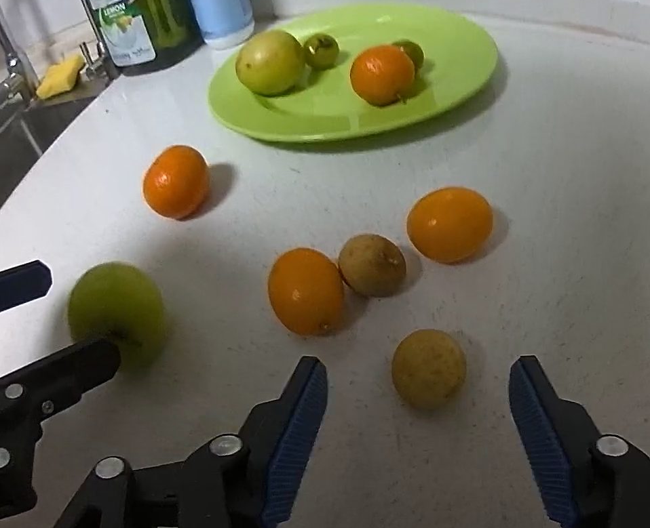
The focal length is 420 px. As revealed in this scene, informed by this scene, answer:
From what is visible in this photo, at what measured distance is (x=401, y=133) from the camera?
0.245 metres

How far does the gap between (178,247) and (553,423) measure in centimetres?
20.7

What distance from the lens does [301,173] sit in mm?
241

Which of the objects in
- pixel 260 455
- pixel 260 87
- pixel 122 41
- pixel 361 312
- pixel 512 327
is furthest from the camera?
pixel 122 41

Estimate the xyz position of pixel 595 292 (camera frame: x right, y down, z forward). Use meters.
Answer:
(0.117, 0.014, 0.155)

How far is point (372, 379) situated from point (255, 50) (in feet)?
0.758

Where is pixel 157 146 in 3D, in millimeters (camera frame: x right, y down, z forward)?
(-135, -89, 303)

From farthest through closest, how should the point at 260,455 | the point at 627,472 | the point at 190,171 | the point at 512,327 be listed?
1. the point at 190,171
2. the point at 512,327
3. the point at 260,455
4. the point at 627,472

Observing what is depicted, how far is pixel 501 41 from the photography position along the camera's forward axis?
1.000 feet

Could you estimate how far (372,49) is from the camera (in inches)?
9.37

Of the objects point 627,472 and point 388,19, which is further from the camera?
point 388,19

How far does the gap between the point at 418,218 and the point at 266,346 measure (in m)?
0.085

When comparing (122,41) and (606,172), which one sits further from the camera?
(122,41)

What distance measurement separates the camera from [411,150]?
0.766ft

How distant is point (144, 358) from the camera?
174mm

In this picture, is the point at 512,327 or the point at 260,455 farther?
the point at 512,327

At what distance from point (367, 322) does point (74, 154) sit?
33.8cm

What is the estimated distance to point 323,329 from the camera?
0.163 meters

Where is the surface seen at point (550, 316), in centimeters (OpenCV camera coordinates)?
(9.3, 2.3, 15.5)

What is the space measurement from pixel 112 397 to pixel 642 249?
0.885 ft

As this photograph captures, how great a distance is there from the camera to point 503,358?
0.151 meters

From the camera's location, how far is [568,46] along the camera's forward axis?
286 millimetres

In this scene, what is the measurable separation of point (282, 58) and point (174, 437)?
239mm
